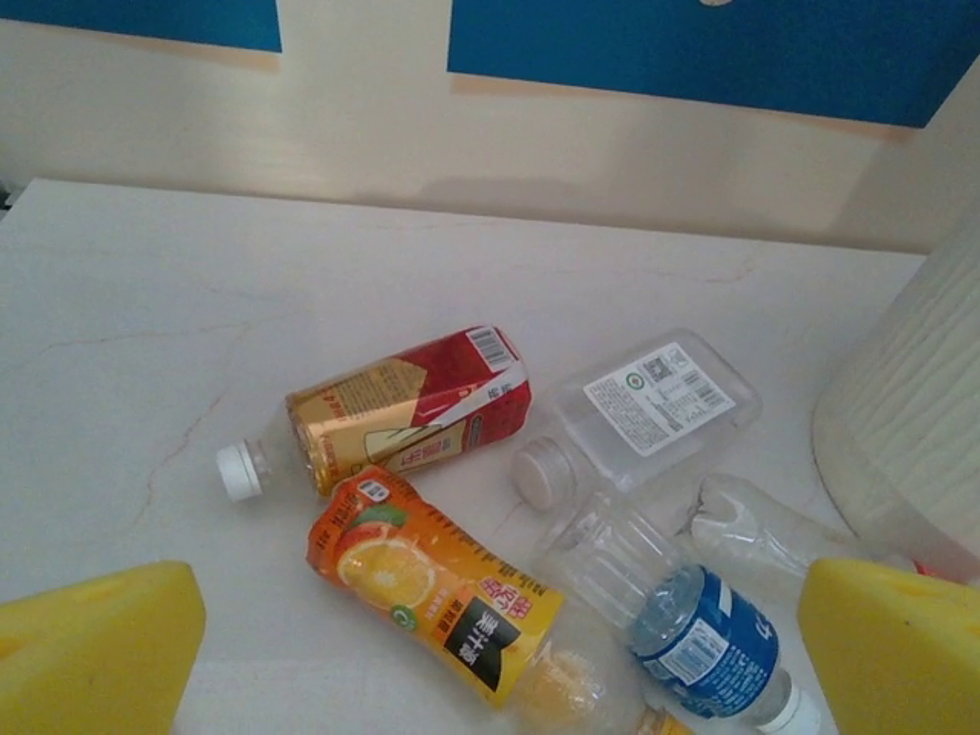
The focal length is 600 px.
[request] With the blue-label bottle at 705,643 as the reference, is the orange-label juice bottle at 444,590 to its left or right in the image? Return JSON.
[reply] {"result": "left"}
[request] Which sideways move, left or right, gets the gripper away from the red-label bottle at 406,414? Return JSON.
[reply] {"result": "right"}
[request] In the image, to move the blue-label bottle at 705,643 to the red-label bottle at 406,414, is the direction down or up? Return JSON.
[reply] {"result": "up"}
